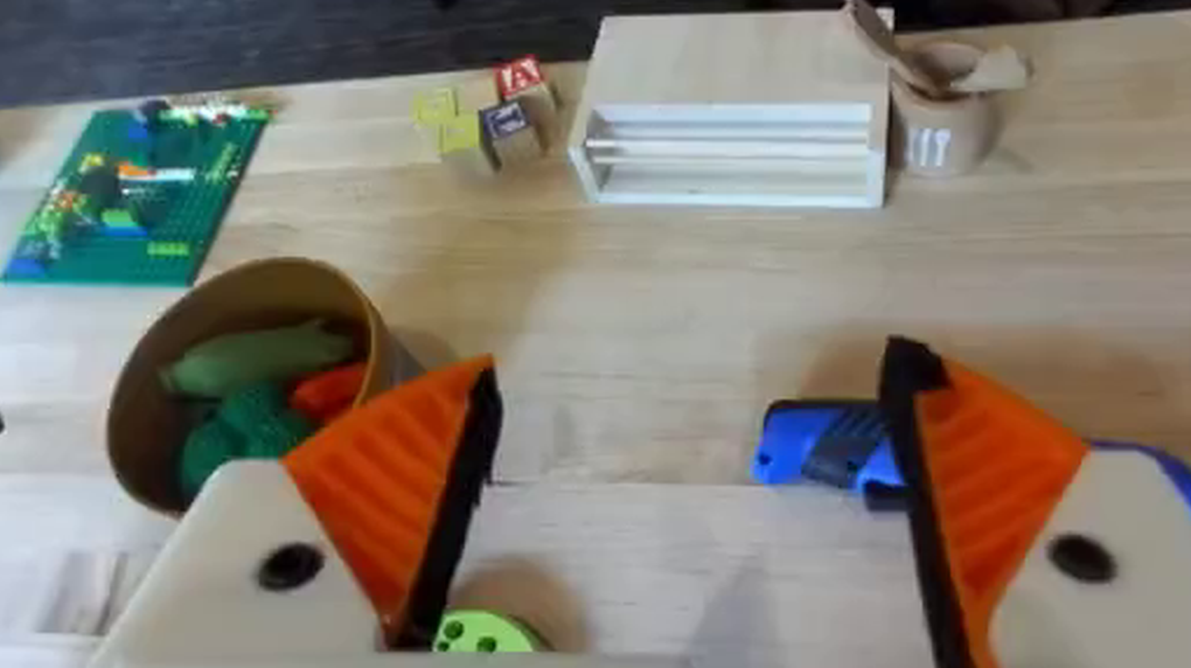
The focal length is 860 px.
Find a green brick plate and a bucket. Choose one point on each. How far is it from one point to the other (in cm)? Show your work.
Green brick plate: at (134, 190), depth ~ 60.5 cm
Bucket: at (244, 379), depth ~ 44.2 cm
Difference in the image plane ~ 20.1 cm
Depth difference = 60.5 - 44.2 = 16.3 cm
Total distance = sqrt(difference in the image plane**2 + depth difference**2) = sqrt(20.1**2 + 16.3**2) = 25.9 cm
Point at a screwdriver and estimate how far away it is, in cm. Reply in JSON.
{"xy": [841, 449], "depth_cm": 41.2}
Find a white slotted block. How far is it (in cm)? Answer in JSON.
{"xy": [727, 115], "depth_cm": 50.9}
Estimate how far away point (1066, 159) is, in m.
0.51
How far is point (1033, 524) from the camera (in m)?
0.12
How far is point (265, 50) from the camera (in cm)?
176.6
